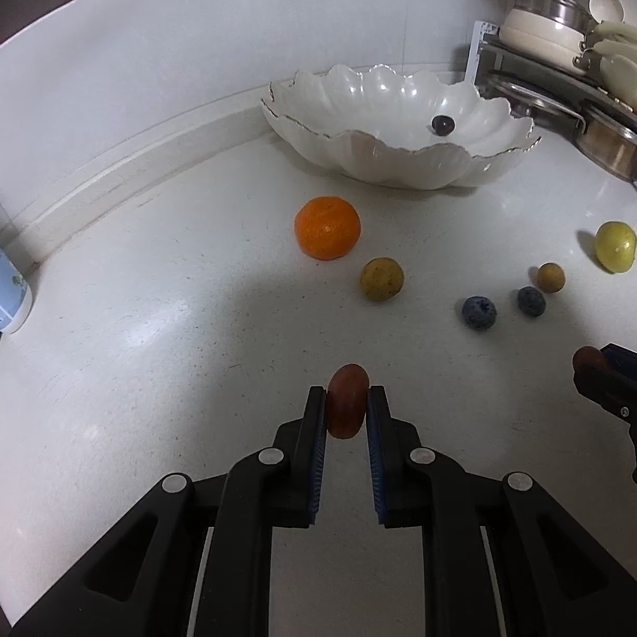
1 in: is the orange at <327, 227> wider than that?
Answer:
yes
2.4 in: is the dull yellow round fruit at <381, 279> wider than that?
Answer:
no
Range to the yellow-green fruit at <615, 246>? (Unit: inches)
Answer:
7.9 in from the camera.
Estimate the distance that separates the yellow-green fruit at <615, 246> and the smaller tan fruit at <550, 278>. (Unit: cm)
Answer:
Approximately 9.2 cm.
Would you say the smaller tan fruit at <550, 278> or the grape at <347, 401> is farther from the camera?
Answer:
I'd go with the smaller tan fruit.
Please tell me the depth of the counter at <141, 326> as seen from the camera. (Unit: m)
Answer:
Estimated at 0.186 m.
